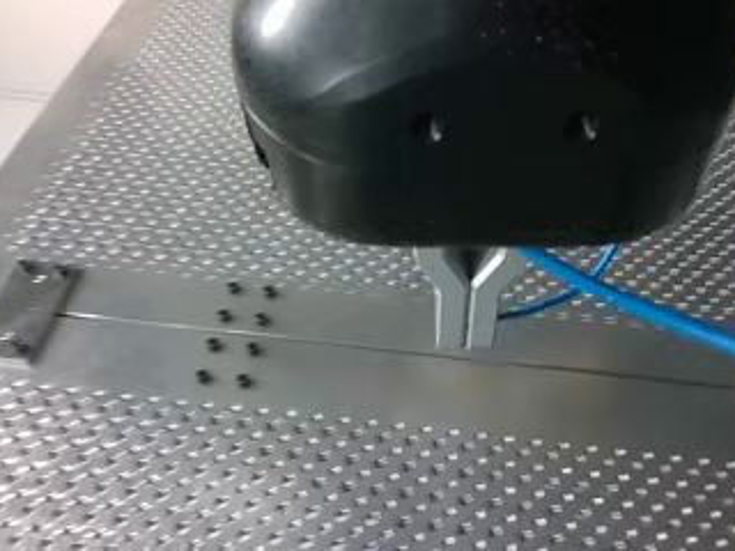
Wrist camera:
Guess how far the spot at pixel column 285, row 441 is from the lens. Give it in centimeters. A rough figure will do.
49 centimeters
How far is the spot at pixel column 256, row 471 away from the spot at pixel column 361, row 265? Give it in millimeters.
209 millimeters
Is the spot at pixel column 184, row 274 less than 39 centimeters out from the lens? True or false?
false
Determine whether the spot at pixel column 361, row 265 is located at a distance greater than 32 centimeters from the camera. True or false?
true
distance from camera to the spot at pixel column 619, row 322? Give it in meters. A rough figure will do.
0.57 meters
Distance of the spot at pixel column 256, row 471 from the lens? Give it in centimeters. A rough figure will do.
48 centimeters
